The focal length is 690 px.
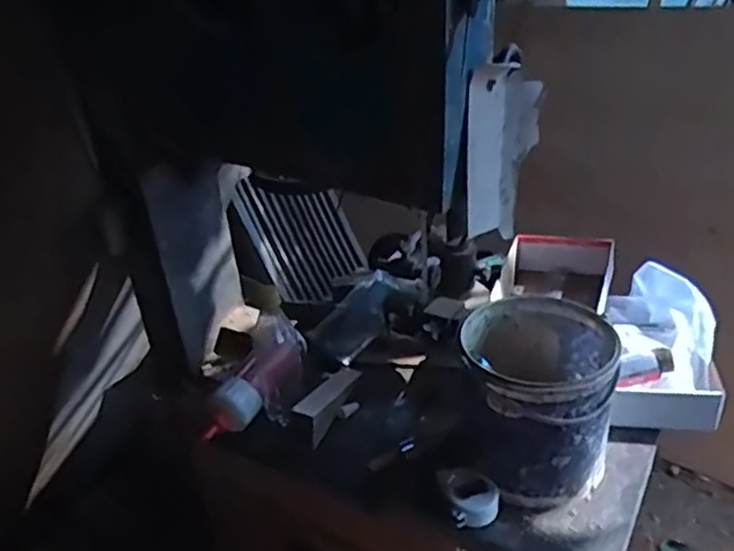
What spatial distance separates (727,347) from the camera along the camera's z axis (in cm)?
205.4

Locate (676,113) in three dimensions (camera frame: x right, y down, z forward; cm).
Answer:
(95.8, -50.1, 216.0)

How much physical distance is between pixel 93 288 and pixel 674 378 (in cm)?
112.2

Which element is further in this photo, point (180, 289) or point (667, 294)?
point (180, 289)

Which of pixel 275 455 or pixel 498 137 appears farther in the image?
pixel 275 455

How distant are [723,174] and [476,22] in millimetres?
1718

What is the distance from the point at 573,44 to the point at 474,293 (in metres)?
1.588

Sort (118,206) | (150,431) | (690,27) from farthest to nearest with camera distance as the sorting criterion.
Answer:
(690,27)
(150,431)
(118,206)

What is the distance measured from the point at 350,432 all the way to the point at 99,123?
1.996ft

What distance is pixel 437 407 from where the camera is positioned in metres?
0.972

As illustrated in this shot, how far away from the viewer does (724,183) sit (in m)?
2.109

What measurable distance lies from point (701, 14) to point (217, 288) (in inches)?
65.72

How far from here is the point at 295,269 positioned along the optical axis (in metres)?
2.077

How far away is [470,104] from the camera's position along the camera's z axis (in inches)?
28.74

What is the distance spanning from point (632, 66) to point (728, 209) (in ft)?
1.762

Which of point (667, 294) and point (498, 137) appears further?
point (667, 294)

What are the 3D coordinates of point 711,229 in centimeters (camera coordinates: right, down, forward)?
(103.3, -13.7, 209.8)

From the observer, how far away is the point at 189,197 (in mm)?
1211

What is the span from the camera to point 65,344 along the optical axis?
1.618m

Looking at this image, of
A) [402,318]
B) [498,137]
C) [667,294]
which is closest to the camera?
[498,137]

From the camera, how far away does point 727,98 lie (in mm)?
2067

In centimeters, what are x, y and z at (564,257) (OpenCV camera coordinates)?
(32.9, -3.0, 116.0)

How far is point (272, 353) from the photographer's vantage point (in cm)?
103.3
